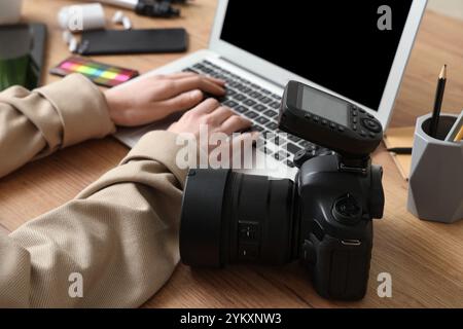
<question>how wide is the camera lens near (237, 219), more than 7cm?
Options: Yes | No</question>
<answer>Yes</answer>
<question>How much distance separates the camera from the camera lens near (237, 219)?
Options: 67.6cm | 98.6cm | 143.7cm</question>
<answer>98.6cm</answer>
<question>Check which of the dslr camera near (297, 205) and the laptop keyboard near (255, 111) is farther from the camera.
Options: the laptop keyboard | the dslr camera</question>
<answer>the laptop keyboard</answer>
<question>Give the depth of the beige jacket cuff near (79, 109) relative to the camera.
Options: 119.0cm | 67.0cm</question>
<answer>119.0cm</answer>
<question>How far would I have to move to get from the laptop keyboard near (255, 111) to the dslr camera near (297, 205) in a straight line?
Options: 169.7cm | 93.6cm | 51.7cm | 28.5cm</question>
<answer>28.5cm</answer>
